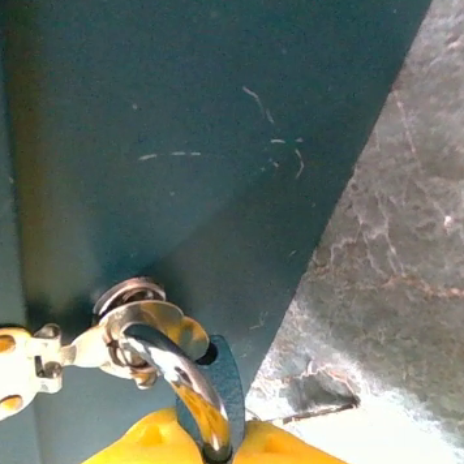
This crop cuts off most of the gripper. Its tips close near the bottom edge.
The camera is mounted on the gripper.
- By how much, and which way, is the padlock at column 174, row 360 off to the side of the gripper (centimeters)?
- 0.9cm left
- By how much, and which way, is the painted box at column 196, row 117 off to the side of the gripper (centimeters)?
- 0.5cm left
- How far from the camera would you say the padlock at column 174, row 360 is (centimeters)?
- 8.1cm
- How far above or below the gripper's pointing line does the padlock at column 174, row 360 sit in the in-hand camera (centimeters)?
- 2.2cm up
